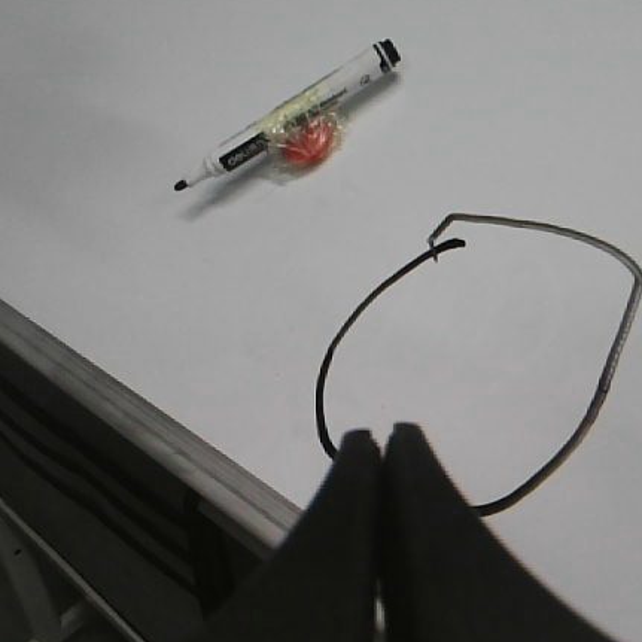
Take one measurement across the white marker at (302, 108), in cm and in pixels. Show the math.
Real size ≈ 13.8 cm
Endpoints: (177, 189), (395, 49)
Size in the image = √((395 − 177)² + (189 − 49)²) = 259 px
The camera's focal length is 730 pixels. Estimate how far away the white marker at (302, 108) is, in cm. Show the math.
Depth = focal length × real size / size in the image = 730 × 13.8 / 259 = 38.9 cm
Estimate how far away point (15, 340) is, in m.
0.417
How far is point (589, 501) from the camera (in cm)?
27.2
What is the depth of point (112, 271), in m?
0.415
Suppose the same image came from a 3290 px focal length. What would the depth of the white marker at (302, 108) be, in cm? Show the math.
Depth = focal length × real size / size in the image = 3290 × 13.8 / 259 = 175.3 cm
